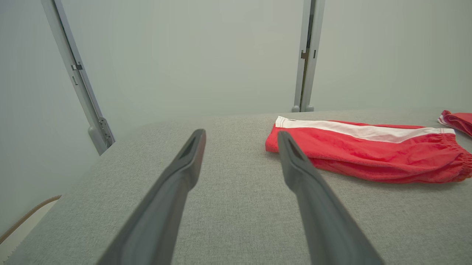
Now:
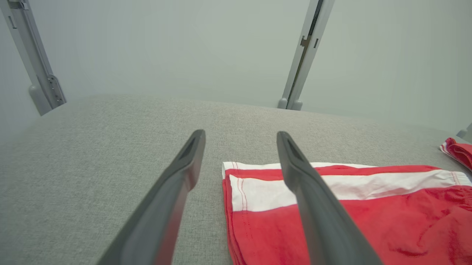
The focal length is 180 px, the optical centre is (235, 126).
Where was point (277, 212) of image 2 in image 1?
hidden
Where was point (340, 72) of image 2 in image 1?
[343, 74]
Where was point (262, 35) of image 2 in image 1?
[267, 57]
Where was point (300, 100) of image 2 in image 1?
[311, 105]
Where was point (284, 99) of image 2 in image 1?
[296, 106]
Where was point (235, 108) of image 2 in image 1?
[254, 117]
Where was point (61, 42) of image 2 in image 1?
[108, 90]
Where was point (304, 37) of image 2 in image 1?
[303, 51]
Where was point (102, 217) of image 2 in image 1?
hidden
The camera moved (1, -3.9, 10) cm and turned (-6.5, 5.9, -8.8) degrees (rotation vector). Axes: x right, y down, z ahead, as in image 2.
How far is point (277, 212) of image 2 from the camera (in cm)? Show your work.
In image 1: hidden, so can't triangulate
Estimated depth ≈ 18.9 cm
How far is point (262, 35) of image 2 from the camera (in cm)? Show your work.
In image 1: (267, 57)
Lens distortion: small
Corrected for the turn = (267, 57) rotated by (6.5, -5.9, 8.8) degrees = (261, 38)
Shift in y = 38 - 35 = 3 px, too small to triangulate
Estimated depth ≈ 66.5 cm
